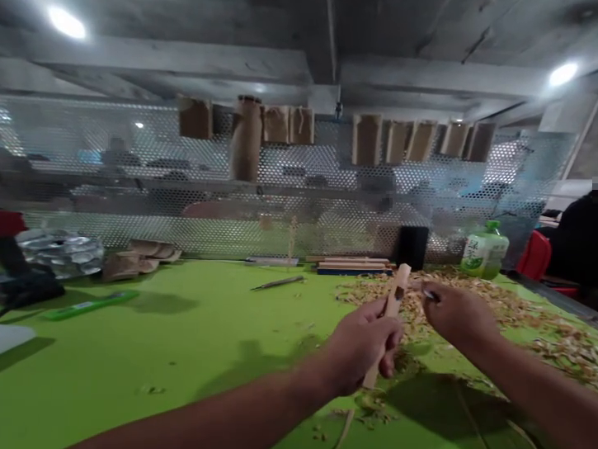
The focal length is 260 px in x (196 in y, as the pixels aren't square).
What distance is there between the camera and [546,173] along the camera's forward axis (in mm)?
640

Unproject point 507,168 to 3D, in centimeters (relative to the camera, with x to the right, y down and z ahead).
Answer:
(56.5, -20.3, 65.9)

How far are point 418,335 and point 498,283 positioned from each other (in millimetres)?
380

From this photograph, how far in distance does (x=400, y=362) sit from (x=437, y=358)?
59 millimetres

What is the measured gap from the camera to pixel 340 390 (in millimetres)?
217

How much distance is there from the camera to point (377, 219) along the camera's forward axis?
1321 millimetres

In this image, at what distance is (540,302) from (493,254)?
18.1 centimetres

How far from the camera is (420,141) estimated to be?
2.120 ft

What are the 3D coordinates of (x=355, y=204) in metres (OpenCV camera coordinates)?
(0.325, -0.148, 1.500)

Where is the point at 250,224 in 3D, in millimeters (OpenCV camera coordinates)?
(-207, 7, 1223)

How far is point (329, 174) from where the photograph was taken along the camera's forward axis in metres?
3.42

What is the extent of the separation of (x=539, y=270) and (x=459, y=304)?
1646mm

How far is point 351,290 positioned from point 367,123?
0.52 metres

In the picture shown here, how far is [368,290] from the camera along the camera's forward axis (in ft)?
1.89

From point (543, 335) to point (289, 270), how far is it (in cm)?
57.6

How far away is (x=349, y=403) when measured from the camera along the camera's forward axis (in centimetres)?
26.0

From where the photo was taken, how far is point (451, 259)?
0.77m

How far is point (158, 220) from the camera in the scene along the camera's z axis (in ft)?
4.02
